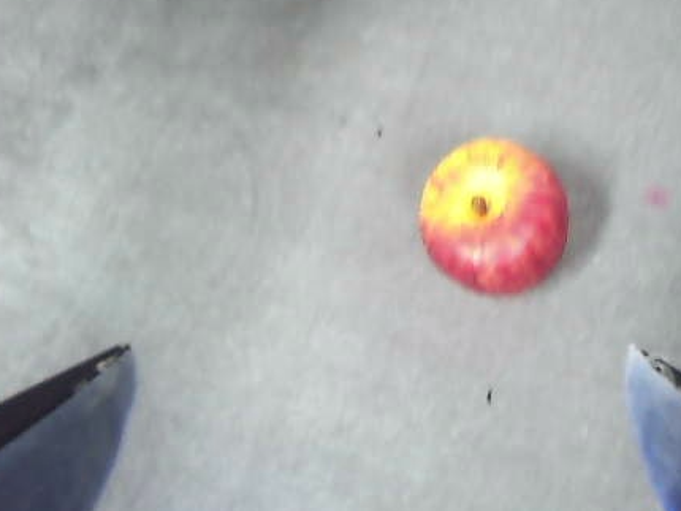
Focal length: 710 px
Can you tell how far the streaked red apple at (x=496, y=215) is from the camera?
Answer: 12.6 inches
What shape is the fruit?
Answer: The fruit is round, with a small dip around its stem end.
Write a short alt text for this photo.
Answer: A red and yellow apple sits on a plain grey surface between the two tips of a gripper.
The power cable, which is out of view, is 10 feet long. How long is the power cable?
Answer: 10 feet
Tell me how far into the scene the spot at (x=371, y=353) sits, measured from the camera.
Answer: 14.9 inches
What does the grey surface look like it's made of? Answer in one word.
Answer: Concrete
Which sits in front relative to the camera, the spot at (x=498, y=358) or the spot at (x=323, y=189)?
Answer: the spot at (x=498, y=358)
